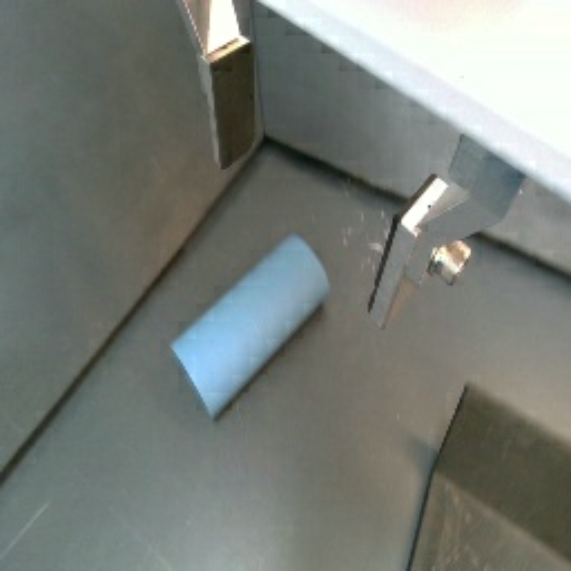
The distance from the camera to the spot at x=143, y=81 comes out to 25.7 centimetres.
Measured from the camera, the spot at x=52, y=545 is 18.4 centimetres away.
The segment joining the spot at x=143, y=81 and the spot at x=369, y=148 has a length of 18.2 centimetres.
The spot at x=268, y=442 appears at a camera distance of 20.6 centimetres.
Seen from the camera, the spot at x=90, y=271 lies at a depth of 22.8 centimetres.
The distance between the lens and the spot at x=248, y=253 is 27.3 centimetres.
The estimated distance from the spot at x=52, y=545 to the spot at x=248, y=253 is 18.0 centimetres.
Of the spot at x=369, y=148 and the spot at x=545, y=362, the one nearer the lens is the spot at x=545, y=362.
